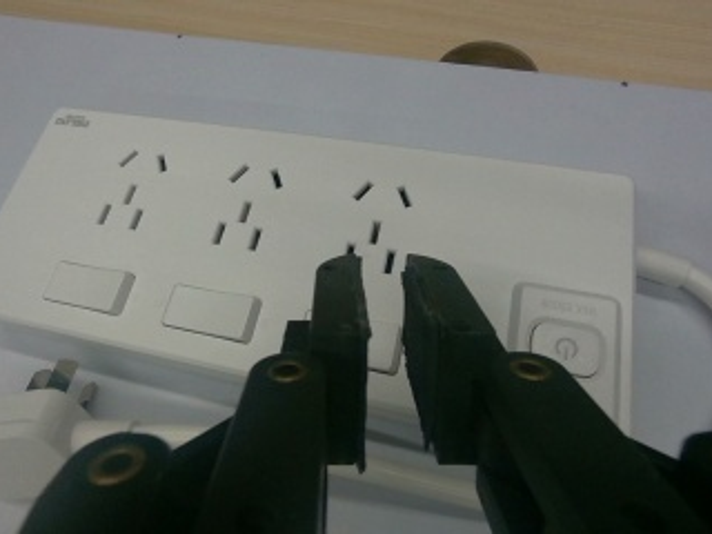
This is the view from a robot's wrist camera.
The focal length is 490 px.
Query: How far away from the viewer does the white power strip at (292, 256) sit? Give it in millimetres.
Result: 151 mm
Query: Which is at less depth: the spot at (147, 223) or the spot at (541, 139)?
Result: the spot at (147, 223)
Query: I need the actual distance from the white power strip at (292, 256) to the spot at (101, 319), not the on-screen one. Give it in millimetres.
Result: 64 mm
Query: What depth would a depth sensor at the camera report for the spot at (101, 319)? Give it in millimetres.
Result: 149 mm
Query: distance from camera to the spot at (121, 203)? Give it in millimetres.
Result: 166 mm
